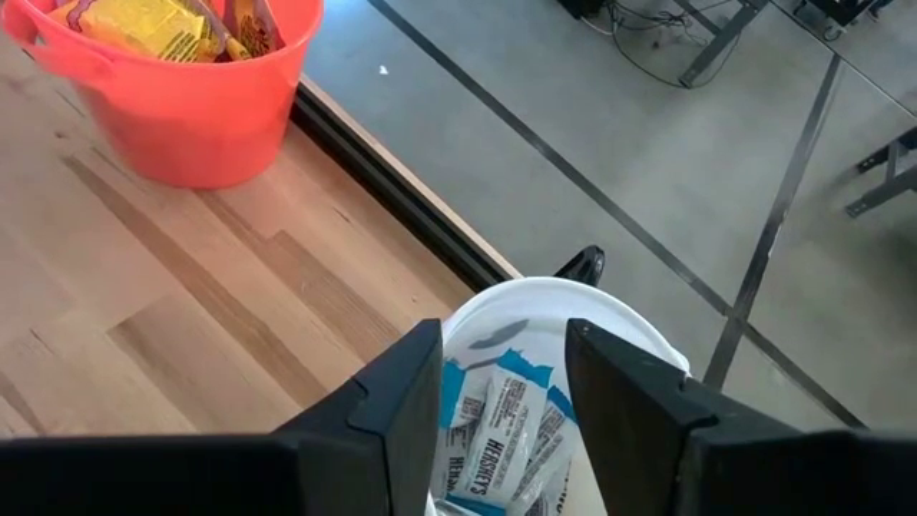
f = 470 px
<question>Q: in the tool frame, how should the end effector translate to align with the orange bucket at (186,101) in inches?</question>
<answer>6.0 inches to the left / 1.9 inches up</answer>
<question>Quick sanity check: is the white bucket at (629,323) closer than 2.8 inches to the end effector tips? Answer yes or no.</question>
<answer>no</answer>
<question>how far till the fingertips are even with the orange bucket at (186,101)
Use inches.</question>
<answer>approx. 5.9 inches</answer>
